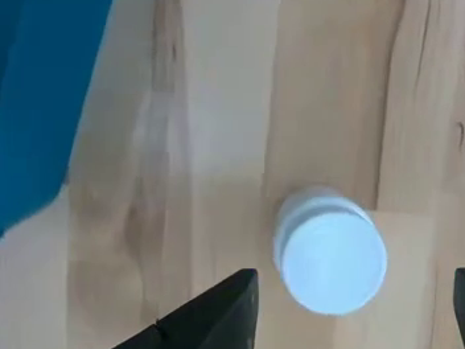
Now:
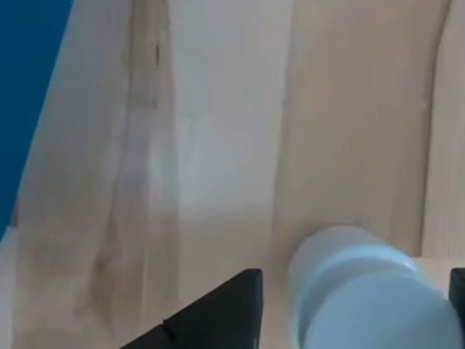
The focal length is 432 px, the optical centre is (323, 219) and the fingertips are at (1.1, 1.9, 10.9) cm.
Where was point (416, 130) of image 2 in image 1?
[374, 113]
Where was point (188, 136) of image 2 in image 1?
[198, 114]
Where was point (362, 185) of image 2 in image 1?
[332, 154]
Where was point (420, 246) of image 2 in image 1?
[376, 202]
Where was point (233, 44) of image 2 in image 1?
[232, 43]
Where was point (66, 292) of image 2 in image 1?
[107, 234]
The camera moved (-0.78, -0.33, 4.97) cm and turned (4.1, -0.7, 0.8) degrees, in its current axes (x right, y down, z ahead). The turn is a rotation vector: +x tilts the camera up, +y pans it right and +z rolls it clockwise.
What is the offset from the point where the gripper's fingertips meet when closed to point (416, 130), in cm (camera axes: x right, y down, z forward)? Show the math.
Match in image 1: (374, 113)
Lens distortion: small
Corrected for the turn = (374, 113) rotated by (-4.1, 0.7, -0.8) degrees = (377, 144)
Disparity in x = 377 - 416 = -39 px
Pixels from centre = 377 - 323 = 54 px
Depth = (focal length * move right - pixels from centre * move ahead) / disparity = (432 * (-0.78) - 54 * 4.97) / (-39) = (-336.96 - 268.38) / (-39) = -605.34 / (-39) = 15.5 cm
Right of the camera = (x - centre x) * depth / focal length = (416 - 323) * 15.5 / 432 = 3.3 cm
Down from the camera = (y - centre y) * depth / focal length = (130 - 219) * 15.5 / 432 = -3.2 cm
From the fingertips = (right, down, depth) - fingertips = (3.3, -3.2, 15.5) - (1.1, 1.9, 10.9) = (2.2, -5.1, 4.6) cm
Would the fingertips close on that exact spot? no
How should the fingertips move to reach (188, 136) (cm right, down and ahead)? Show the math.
Match in image 1: (198, 114)
Lens distortion: small
Corrected for the turn = (198, 114) rotated by (-4.1, 0.7, -0.8) degrees = (204, 148)
Disparity in x = 204 - 188 = 16 px
Pixels from centre = 204 - 323 = -119 px
Depth = (focal length * move right - pixels from centre * move ahead) / disparity = (432 * (-0.78) - (-119) * 4.97) / 16 = (-336.96 - (-591.43)) / 16 = 254.47 / 16 = 15.9 cm
Right of the camera = (x - centre x) * depth / focal length = (188 - 323) * 15.9 / 432 = -5.0 cm
Down from the camera = (y - centre y) * depth / focal length = (136 - 219) * 15.9 / 432 = -3.1 cm
From the fingertips = (right, down, depth) - fingertips = (-5.0, -3.1, 15.9) - (1.1, 1.9, 10.9) = (-6.1, -5.0, 5.0) cm
Would the fingertips close on that exact spot? no
